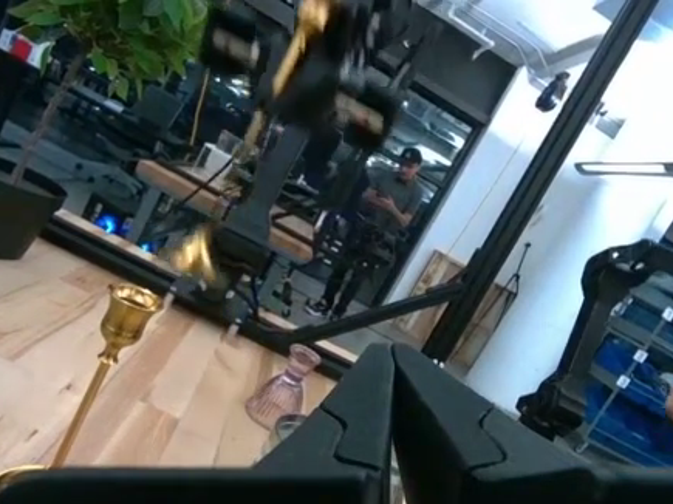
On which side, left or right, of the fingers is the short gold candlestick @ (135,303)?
It's left for the short gold candlestick @ (135,303).

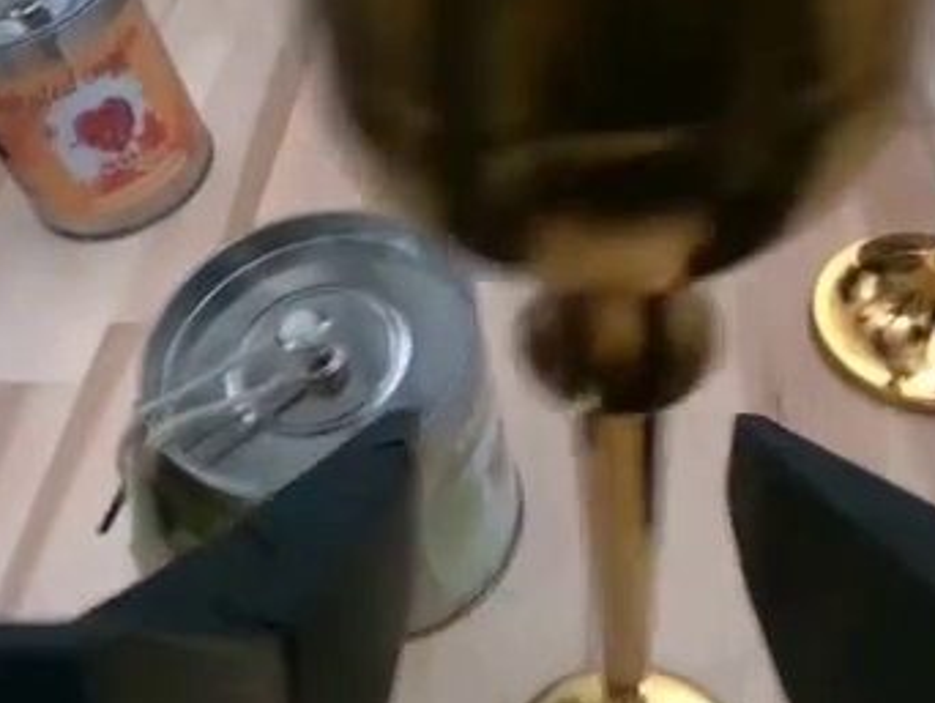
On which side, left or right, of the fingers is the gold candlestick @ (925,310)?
It's right for the gold candlestick @ (925,310).

